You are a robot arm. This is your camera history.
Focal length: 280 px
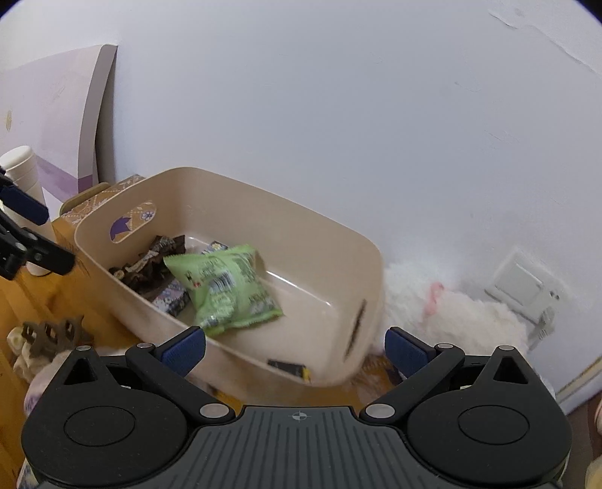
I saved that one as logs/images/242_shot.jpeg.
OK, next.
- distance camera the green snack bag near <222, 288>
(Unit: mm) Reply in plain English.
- Maybe 284 millimetres.
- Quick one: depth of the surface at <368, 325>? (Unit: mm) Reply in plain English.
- Its depth is about 231 millimetres.
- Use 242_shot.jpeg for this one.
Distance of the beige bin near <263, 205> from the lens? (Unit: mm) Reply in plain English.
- 341 millimetres.
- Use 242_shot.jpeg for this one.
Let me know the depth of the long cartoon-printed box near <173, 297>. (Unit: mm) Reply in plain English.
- I'd estimate 295 millimetres.
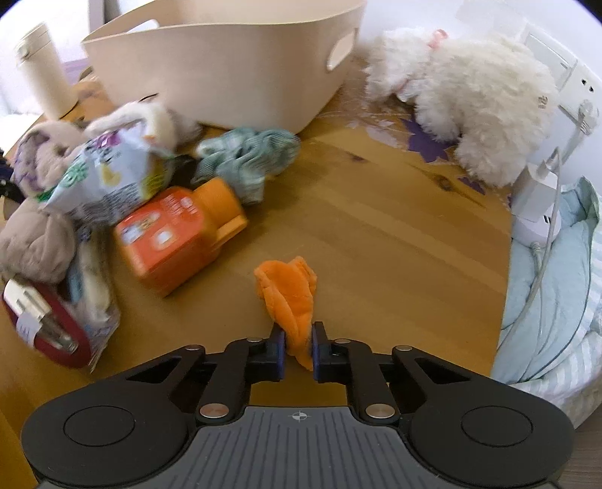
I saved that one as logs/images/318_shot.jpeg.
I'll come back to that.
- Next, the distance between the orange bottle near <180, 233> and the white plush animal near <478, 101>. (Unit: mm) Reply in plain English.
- It's about 260 millimetres.
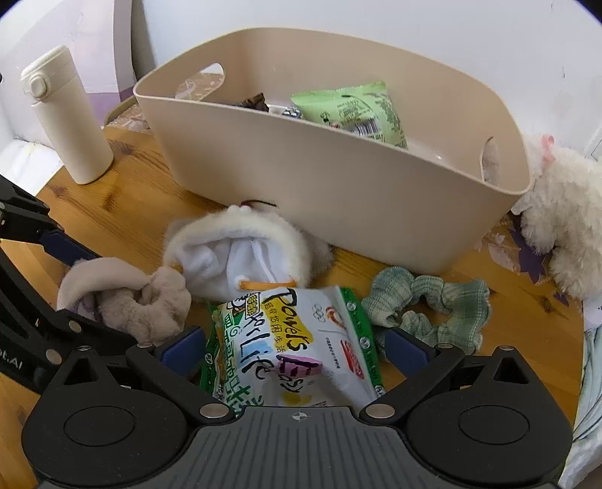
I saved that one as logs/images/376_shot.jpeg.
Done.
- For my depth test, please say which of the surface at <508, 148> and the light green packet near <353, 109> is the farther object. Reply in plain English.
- The light green packet near <353, 109>, by depth.
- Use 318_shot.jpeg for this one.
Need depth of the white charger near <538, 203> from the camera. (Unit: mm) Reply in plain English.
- The white charger near <538, 203> sits about 222 millimetres away.
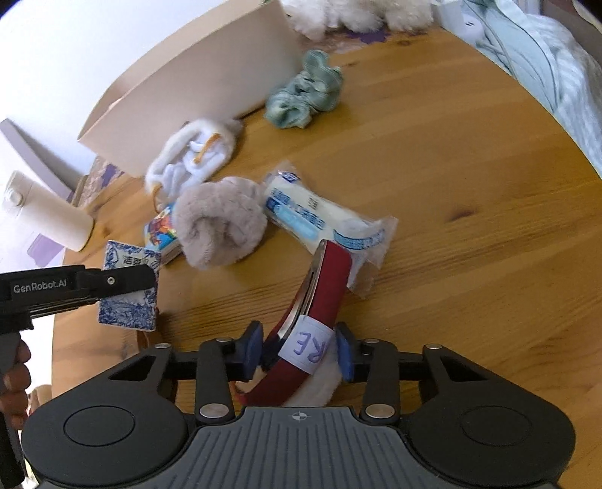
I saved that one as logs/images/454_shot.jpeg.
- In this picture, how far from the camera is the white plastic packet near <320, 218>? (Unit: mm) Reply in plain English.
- 180 millimetres, roughly.
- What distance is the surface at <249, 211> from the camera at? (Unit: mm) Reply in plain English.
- About 184 millimetres.
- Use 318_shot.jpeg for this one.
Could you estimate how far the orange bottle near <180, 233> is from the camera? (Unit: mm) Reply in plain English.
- Its depth is about 154 millimetres.
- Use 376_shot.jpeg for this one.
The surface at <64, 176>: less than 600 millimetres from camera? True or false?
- true
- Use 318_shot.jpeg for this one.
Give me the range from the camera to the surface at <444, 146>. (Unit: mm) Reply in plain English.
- Roughly 251 millimetres.
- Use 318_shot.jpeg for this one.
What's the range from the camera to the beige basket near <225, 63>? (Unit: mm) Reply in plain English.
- It's roughly 160 millimetres from the lens.
